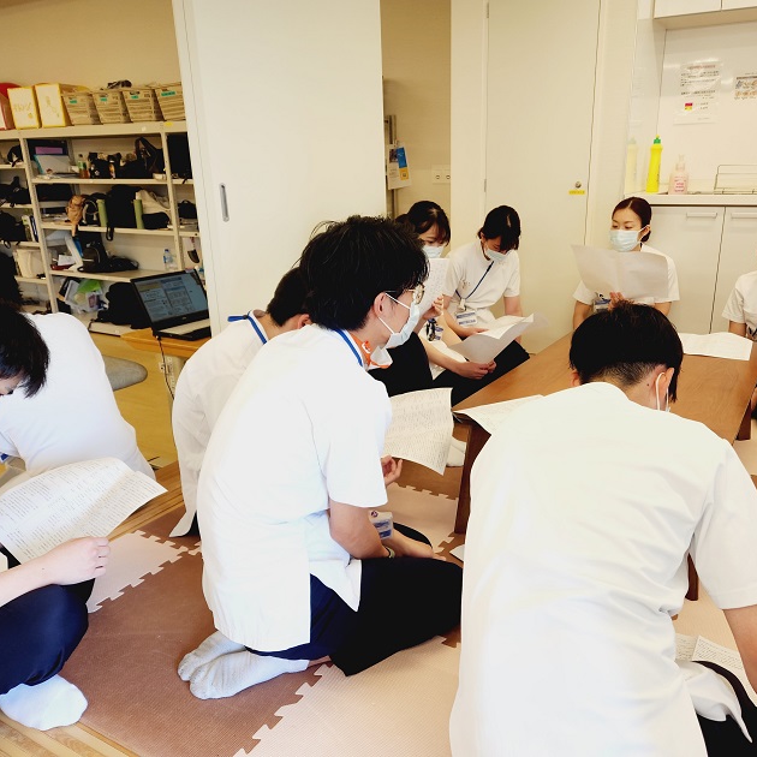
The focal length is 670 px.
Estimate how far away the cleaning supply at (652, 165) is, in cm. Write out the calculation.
Edge pixels: (658, 136), (651, 194)
True span ~ 28.9 cm
Span in the image = sqrt((658 - 651)**2 + (194 - 136)**2) = 58 px
Depth = focal length * true span / span in the image = 670 * 28.9 / 58 = 333.8 cm
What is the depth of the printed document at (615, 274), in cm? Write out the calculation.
Edge pixels: (577, 270), (668, 279)
True span ~ 36.2 cm
Span in the image = sqrt((668 - 577)**2 + (279 - 270)**2) = 91 px
Depth = focal length * true span / span in the image = 670 * 36.2 / 91 = 266.5 cm
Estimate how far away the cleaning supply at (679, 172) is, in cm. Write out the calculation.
Edge pixels: (681, 155), (677, 194)
True span ~ 18.6 cm
Span in the image = sqrt((681 - 677)**2 + (194 - 155)**2) = 39 px
Depth = focal length * true span / span in the image = 670 * 18.6 / 39 = 319.5 cm
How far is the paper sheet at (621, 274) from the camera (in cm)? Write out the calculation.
Edge pixels: (577, 270), (668, 279)
True span ~ 36.2 cm
Span in the image = sqrt((668 - 577)**2 + (279 - 270)**2) = 91 px
Depth = focal length * true span / span in the image = 670 * 36.2 / 91 = 266.5 cm
